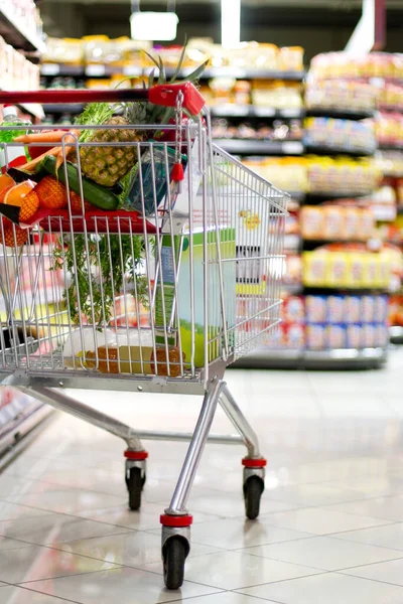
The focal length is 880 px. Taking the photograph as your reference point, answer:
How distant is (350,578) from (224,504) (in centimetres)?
76

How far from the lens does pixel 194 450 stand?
2100mm

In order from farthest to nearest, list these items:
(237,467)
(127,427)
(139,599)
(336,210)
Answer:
(336,210)
(237,467)
(127,427)
(139,599)

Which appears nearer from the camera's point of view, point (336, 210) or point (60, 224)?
point (60, 224)

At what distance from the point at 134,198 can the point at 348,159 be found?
17.1 ft

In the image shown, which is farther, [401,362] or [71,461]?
[401,362]

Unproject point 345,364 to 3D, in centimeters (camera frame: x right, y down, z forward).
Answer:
(107, 47, 662)

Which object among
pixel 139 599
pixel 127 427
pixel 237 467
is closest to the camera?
pixel 139 599

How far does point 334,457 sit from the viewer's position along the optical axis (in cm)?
361

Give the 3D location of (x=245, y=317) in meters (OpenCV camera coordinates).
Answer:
(0.12, 0.04, 2.46)

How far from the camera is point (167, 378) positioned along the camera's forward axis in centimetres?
205

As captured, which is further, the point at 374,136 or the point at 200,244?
the point at 374,136

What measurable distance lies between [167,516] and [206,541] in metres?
0.49

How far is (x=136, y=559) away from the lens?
2309 mm

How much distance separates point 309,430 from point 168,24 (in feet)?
19.8

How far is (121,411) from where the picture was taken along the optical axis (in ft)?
15.4

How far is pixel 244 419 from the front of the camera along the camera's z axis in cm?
262

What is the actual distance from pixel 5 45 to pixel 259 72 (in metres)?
3.90

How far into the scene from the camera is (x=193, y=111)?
191 centimetres

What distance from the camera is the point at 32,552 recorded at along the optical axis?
2359mm

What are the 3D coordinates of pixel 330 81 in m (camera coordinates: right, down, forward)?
(1.03, -1.76, 7.04)

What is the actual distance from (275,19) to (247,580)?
35.5 feet

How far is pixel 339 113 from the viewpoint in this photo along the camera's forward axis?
704 centimetres
